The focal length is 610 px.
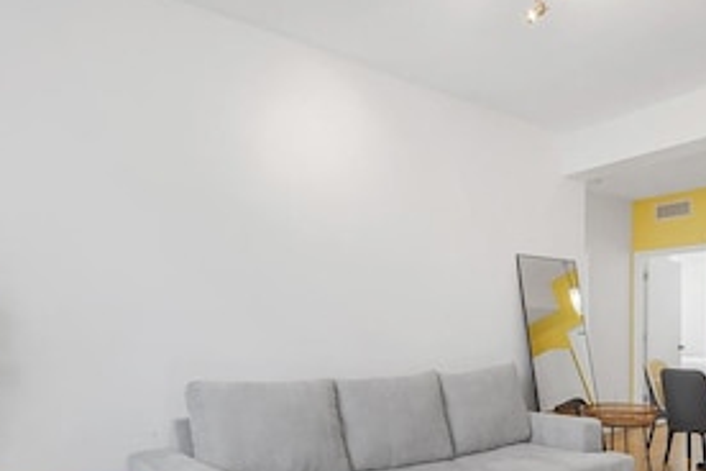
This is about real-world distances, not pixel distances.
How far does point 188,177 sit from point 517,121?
2.52 meters

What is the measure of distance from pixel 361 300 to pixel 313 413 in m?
0.88

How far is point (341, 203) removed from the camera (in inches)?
145

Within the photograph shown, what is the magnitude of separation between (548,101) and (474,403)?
215cm

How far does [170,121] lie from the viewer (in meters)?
3.23

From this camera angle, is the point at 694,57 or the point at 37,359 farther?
the point at 694,57

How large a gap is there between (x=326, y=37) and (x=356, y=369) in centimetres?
183

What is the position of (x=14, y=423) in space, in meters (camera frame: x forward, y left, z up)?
(2.65, 1.35, -0.80)

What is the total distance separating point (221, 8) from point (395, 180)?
4.19 ft

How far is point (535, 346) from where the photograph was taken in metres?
4.28

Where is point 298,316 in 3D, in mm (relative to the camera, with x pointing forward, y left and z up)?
(3430, 270, -472)

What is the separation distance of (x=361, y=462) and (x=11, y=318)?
1.63 metres

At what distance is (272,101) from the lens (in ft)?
11.6

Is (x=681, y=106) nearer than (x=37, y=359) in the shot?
No

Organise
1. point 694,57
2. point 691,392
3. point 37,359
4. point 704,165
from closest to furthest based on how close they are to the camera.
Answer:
point 37,359
point 694,57
point 691,392
point 704,165

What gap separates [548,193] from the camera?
15.5 ft

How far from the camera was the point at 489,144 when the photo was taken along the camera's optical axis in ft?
14.5

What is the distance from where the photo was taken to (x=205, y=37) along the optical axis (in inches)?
133

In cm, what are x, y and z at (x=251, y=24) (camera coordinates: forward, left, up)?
(352, 46, 103)

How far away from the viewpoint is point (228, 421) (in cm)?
278

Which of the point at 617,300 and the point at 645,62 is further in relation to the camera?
the point at 617,300

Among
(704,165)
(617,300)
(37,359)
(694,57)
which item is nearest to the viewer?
(37,359)

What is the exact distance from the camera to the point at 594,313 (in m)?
6.09
